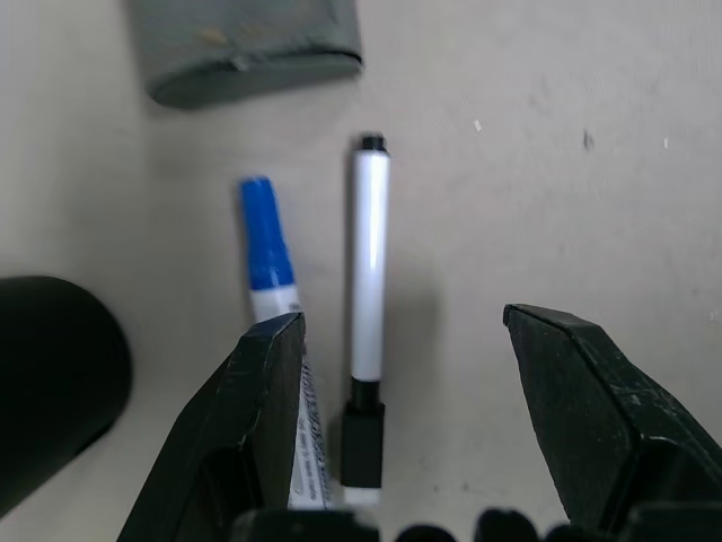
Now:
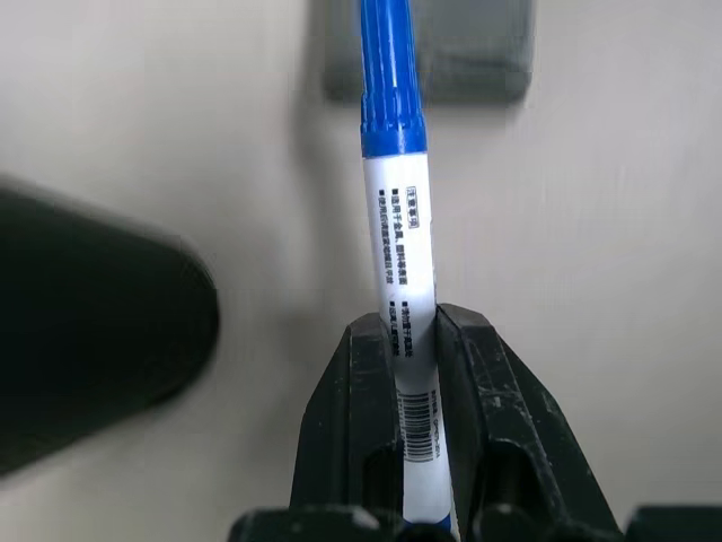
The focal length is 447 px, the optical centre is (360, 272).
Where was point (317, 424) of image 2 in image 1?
on the gripper
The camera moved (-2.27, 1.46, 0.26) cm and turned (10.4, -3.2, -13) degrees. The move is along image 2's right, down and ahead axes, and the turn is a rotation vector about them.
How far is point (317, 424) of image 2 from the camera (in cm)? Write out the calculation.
In image 1: it moves with the camera, so can't triangulate
Depth ≈ 6.7 cm
